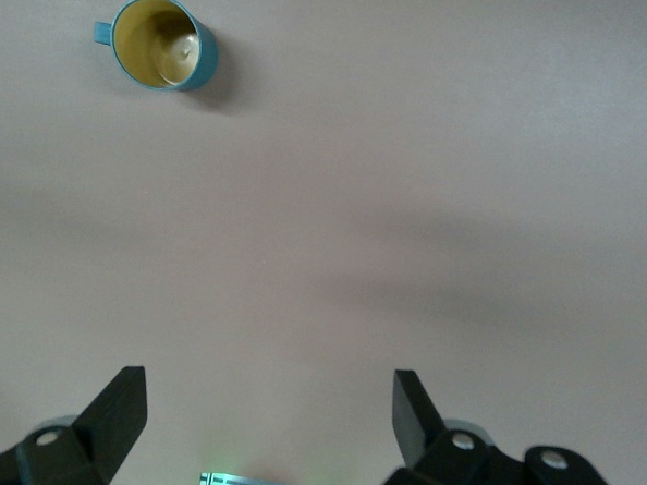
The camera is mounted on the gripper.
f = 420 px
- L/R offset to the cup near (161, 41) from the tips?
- Left by 5.6 in
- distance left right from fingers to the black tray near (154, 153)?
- Black tray not found
